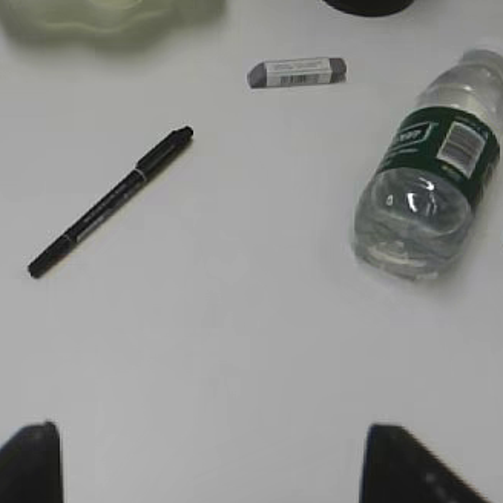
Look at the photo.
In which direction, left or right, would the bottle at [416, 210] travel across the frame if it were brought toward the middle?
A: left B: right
A
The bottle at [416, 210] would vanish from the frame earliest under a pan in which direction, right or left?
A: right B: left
B
